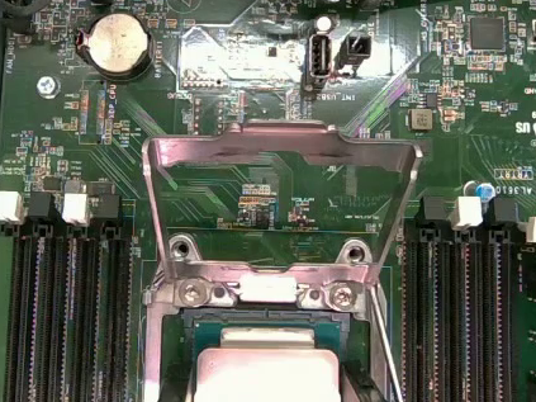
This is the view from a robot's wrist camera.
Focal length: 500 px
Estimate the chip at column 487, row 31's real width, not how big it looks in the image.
0.4 inches.

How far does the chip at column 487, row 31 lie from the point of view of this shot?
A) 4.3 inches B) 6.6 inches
B

